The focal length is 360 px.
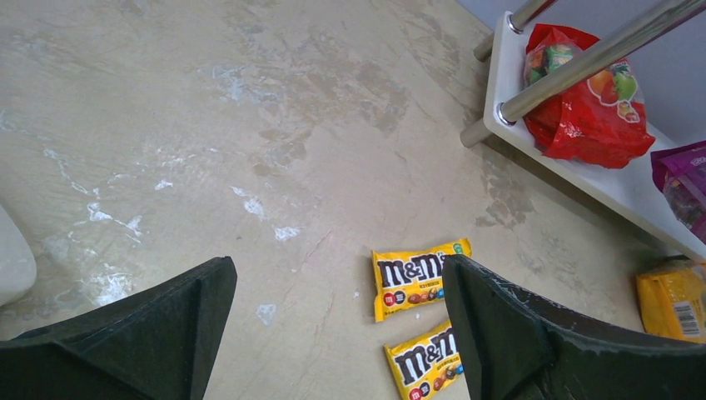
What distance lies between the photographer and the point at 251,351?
11.11 inches

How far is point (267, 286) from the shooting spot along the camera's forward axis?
0.990 feet

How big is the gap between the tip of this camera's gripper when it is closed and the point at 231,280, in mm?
44

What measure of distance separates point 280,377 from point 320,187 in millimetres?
171

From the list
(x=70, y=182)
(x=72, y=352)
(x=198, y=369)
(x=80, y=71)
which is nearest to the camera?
(x=72, y=352)

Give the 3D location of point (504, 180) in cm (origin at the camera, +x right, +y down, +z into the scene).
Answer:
(19.5, -3.1, 47.7)

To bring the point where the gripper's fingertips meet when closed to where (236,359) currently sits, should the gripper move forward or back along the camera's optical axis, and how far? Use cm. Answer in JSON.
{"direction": "forward", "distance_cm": 12.8}

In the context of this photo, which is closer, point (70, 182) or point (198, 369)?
point (198, 369)

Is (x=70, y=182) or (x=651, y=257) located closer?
(x=70, y=182)

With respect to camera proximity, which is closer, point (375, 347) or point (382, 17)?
point (375, 347)

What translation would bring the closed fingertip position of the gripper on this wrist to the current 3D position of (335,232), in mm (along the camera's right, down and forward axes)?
(-14, 3, 196)

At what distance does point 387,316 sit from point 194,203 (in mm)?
201

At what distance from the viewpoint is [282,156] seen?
342 mm

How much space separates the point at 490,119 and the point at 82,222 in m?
0.396

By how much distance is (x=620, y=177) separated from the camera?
0.490 metres

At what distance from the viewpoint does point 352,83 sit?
0.407m

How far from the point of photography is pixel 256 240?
1.014 ft

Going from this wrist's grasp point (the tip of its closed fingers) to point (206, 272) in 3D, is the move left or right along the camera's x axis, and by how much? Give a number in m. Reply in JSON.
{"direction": "left", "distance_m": 0.044}

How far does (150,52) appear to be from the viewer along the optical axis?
314 millimetres

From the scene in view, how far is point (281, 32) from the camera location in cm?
38.3

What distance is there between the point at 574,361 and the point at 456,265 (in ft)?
0.228

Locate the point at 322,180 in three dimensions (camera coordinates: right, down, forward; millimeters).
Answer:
(-35, -23, 354)

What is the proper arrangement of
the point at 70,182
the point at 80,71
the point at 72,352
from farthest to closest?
the point at 80,71, the point at 70,182, the point at 72,352

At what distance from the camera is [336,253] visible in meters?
0.339

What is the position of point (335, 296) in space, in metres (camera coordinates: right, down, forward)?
(-0.020, 0.084, 0.326)

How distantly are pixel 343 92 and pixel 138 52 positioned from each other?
7.74 inches

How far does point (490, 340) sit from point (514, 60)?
1.451ft
